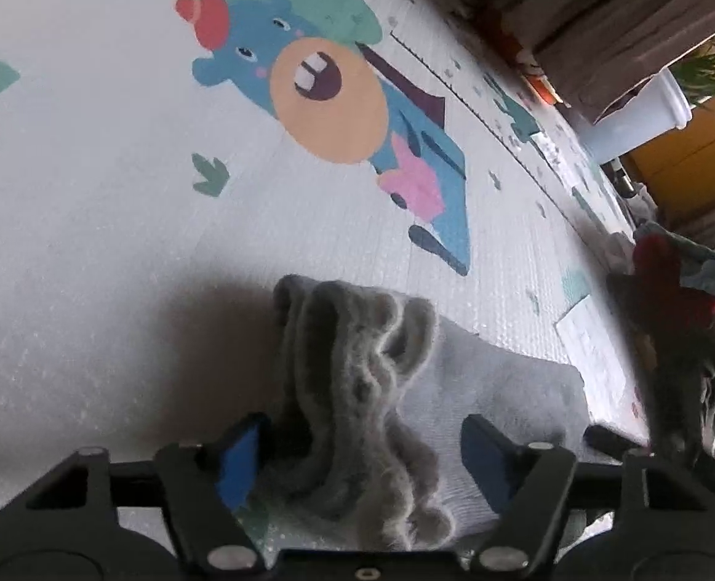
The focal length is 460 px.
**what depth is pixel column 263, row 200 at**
22.0 centimeters

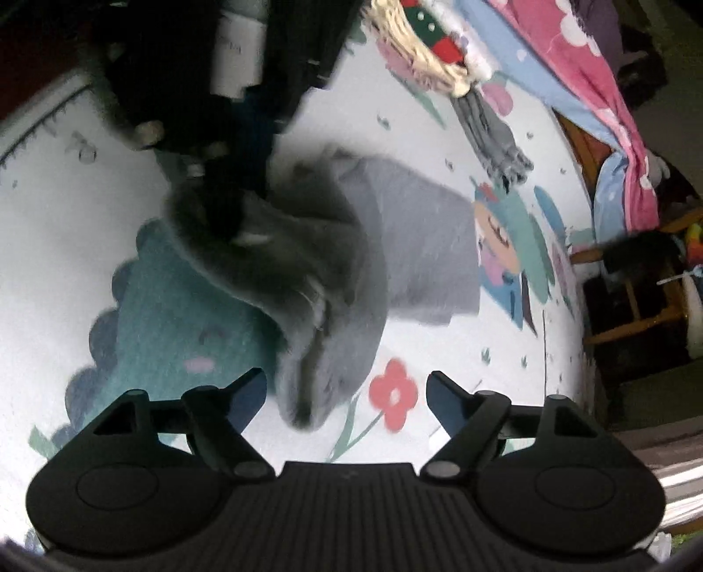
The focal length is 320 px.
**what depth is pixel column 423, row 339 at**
30.5 centimeters

